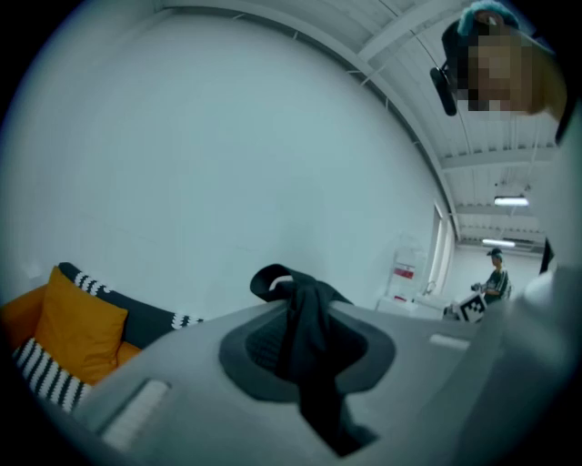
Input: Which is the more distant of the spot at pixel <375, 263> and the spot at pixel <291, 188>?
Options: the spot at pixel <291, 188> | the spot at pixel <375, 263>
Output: the spot at pixel <375, 263>
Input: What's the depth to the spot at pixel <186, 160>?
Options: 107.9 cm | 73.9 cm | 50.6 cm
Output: 50.6 cm
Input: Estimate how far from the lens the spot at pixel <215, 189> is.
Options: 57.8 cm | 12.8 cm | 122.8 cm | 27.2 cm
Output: 57.8 cm
